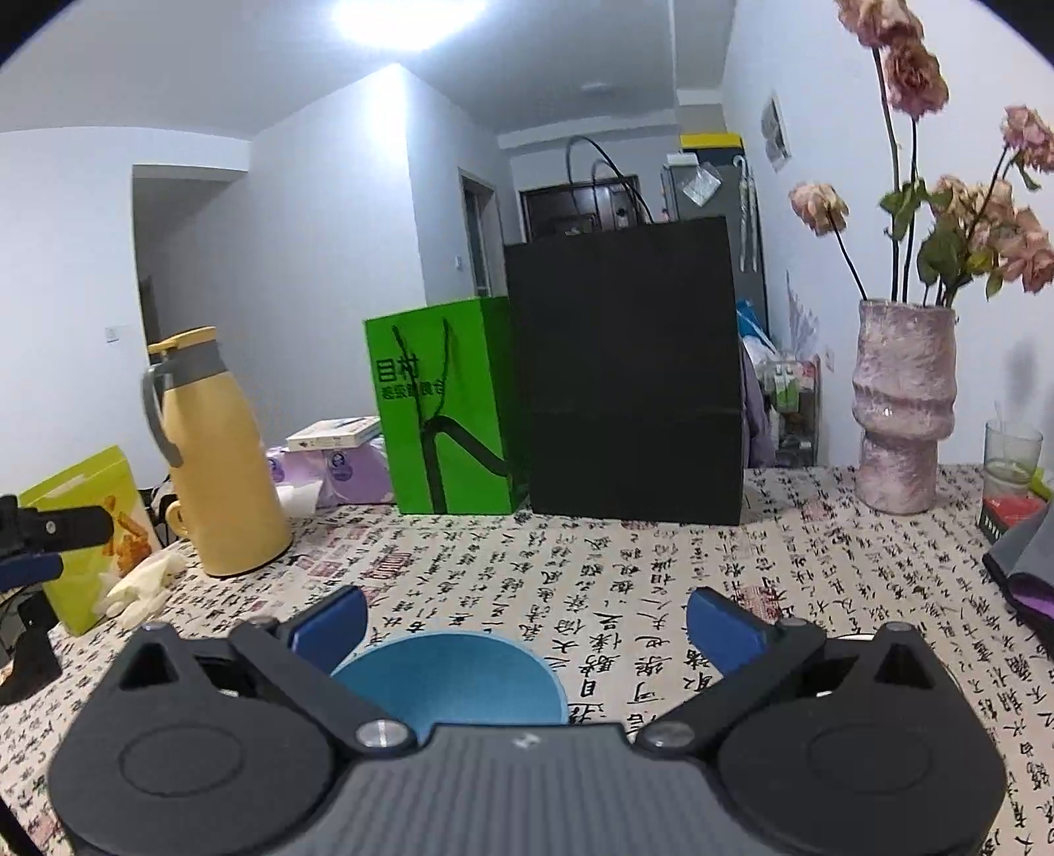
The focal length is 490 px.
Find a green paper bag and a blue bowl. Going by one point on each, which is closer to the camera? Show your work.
Green paper bag: at (444, 384), depth ≈ 60.6 cm
Blue bowl: at (444, 675), depth ≈ 30.0 cm
Compare the depths: 30.0 < 60.6
Answer: blue bowl
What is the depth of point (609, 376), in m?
0.527
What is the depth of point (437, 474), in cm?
65.6
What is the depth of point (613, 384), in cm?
52.8
